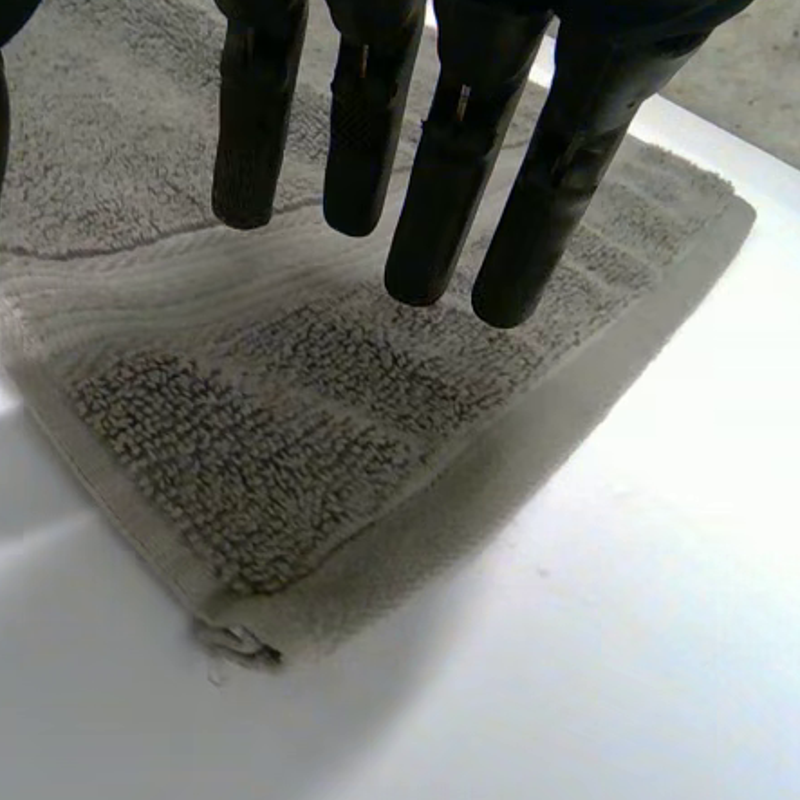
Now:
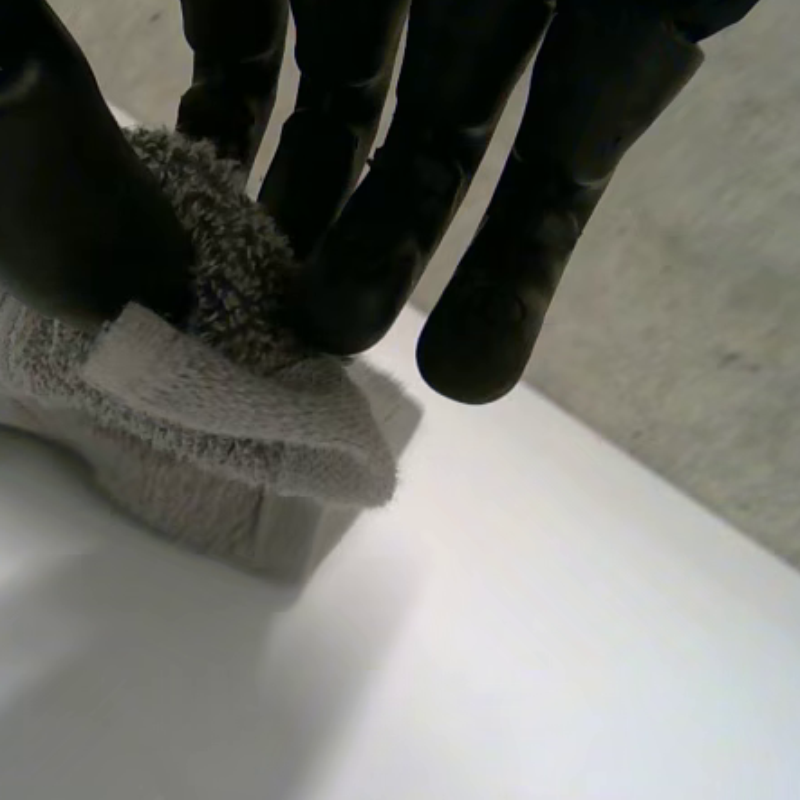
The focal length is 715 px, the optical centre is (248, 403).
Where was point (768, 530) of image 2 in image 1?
out of view
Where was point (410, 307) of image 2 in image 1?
[694, 115]
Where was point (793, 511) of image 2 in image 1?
out of view
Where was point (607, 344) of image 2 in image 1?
out of view
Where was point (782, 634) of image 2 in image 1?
out of view
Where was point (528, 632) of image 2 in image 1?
out of view
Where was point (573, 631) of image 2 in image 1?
out of view
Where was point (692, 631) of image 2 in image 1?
out of view
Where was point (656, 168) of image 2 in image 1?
out of view
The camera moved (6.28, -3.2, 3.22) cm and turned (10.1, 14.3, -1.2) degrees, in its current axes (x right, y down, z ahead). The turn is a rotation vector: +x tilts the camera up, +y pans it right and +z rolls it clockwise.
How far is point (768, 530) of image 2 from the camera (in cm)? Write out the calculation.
Match in image 1: out of view, so can't triangulate
Depth: about 56.3 cm
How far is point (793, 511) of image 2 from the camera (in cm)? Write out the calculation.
Match in image 1: out of view, so can't triangulate
Depth: about 55.3 cm
